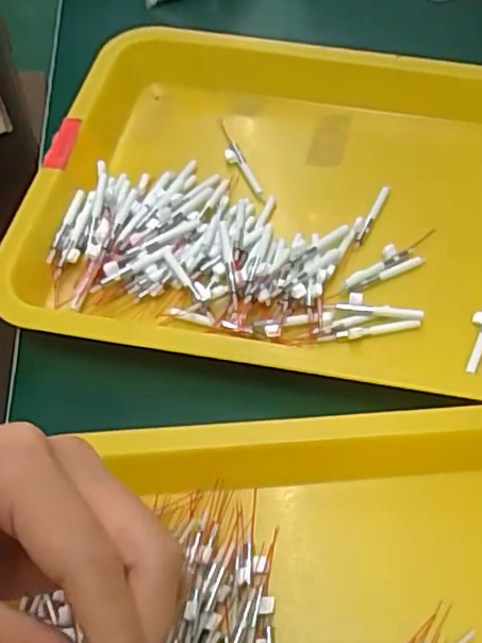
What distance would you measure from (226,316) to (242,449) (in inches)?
3.81

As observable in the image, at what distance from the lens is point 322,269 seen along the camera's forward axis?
396 millimetres

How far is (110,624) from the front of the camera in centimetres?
16.4

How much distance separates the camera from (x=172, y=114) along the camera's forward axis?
50.9cm

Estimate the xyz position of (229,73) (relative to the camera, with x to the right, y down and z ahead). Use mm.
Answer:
(-6, -175, 515)

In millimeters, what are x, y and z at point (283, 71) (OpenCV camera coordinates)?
(33, -174, 503)

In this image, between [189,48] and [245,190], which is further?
[189,48]

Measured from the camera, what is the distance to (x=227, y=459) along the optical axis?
32.5 centimetres

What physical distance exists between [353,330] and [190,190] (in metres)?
0.147

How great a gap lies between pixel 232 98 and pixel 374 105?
0.103 metres

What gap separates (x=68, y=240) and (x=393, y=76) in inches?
9.95

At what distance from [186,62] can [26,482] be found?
406mm

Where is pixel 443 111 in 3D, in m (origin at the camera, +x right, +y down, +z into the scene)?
(0.146, -0.147, 0.490)

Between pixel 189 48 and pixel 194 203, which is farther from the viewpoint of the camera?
pixel 189 48

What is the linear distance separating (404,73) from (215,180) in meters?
0.156

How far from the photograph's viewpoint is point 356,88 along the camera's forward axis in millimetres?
498

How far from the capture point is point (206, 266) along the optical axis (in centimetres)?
41.3

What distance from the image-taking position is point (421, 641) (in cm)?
28.7

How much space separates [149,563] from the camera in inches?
7.26

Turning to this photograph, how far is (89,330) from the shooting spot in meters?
0.372
